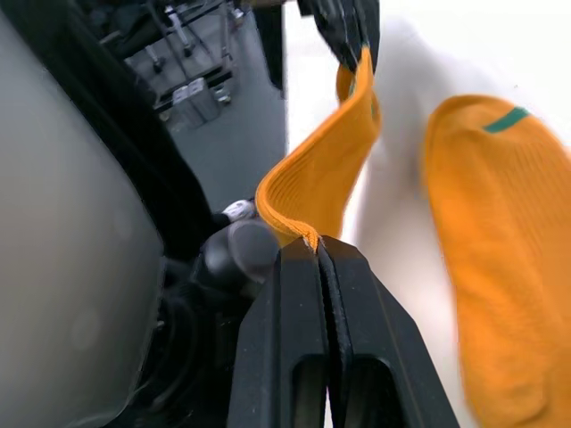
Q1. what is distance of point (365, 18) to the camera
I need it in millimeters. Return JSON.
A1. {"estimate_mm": 176}

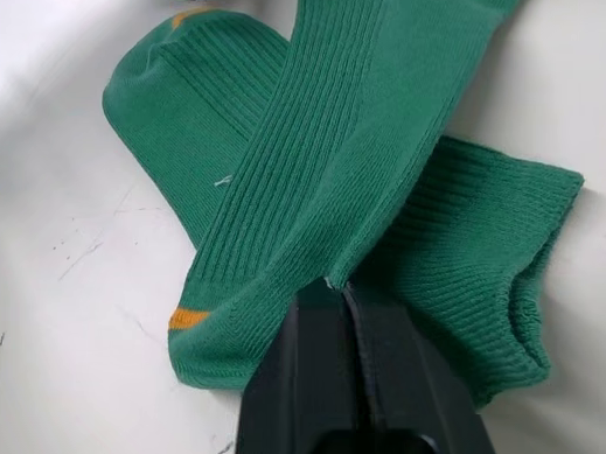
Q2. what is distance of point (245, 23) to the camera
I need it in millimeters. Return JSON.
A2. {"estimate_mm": 189}

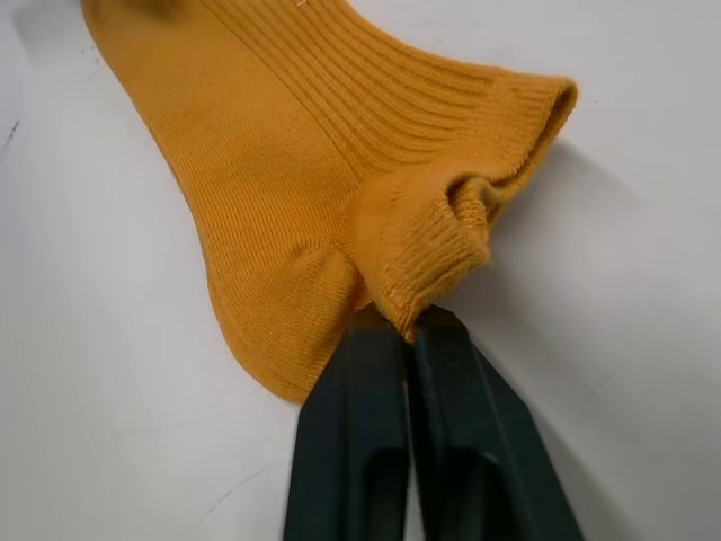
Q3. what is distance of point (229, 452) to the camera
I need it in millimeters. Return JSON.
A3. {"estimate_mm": 99}

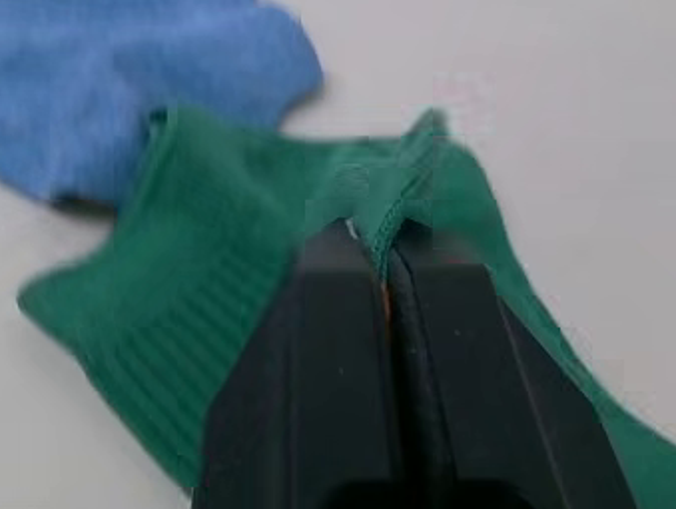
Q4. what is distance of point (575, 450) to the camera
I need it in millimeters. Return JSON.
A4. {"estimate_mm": 64}

